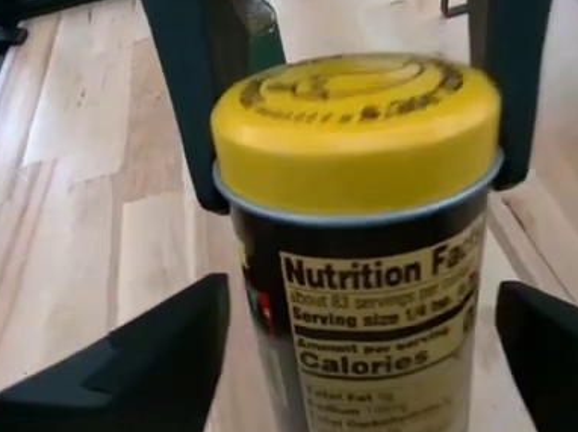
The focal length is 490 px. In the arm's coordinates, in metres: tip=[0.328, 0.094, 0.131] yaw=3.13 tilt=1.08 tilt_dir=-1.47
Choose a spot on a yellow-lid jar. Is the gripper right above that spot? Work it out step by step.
Yellow-lid jar: pixel (353, 256)
Where the gripper would land: (367, 298)
Offset right in the image ≈ 0.001 m
Offset up in the image ≈ -0.016 m (as if seen from straight overhead; perspective puts the point's pixel above the landing spot)
Image right, in the arm's axes = (cos(yaw), sin(yaw)) = (cos(3.13), sin(3.13)) = (-1.000, 0.012)
Image up, in the arm's axes = (-sin(yaw), cos(yaw)) = (-0.012, -1.000)
Move = offset right × image right + offset up × image up = 0.001 × (-1.000, 0.012) + (-0.016) × (-0.012, -1.000) = (-0.001, 0.016) m
Goal = tip + move = (0.328, 0.094) + (-0.001, 0.016) = (0.327, 0.110) m
Length of the move = √((-0.001)² + 0.016²) = 0.016 m
Lined up (within 0.02 m)? 0.016 < 0.02, so yes
